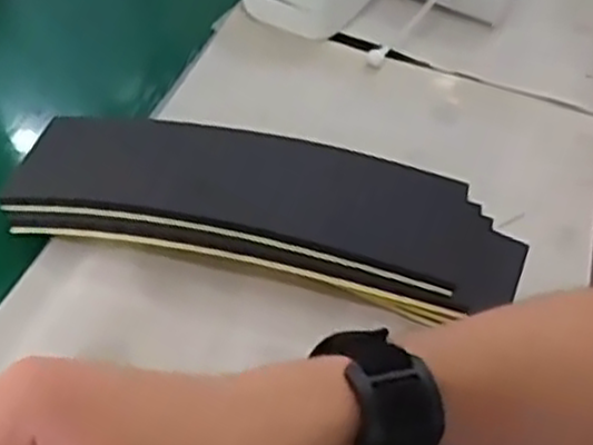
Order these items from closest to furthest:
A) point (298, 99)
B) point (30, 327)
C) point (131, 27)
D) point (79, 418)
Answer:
point (79, 418) < point (30, 327) < point (298, 99) < point (131, 27)

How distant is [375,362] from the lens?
1.027ft

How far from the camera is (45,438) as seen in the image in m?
0.25

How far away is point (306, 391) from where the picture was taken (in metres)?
0.30

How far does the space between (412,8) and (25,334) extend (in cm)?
48.8

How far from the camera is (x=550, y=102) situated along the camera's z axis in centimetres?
69.6

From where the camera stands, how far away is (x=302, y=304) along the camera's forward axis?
51.8 centimetres

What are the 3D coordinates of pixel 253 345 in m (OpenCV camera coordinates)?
(-0.026, 0.073, 0.488)

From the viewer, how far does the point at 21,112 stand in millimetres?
2041

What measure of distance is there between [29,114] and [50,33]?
28.0cm

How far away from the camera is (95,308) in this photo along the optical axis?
50.1 cm

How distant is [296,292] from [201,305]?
0.06 m

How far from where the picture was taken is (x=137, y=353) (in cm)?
48.8

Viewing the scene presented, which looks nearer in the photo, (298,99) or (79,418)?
(79,418)

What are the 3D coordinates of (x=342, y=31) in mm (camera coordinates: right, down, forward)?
(40, -171, 738)

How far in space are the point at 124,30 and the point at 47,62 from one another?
0.21m

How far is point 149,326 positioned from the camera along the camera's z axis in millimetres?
495

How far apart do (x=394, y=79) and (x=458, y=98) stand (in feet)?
0.19

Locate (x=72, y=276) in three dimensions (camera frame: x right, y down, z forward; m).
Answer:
(-0.141, 0.034, 0.514)

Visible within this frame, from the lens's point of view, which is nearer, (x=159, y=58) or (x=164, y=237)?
(x=164, y=237)

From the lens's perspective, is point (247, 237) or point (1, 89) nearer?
point (247, 237)

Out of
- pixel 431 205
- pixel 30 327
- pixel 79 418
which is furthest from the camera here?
pixel 431 205

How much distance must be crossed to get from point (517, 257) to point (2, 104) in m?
1.74
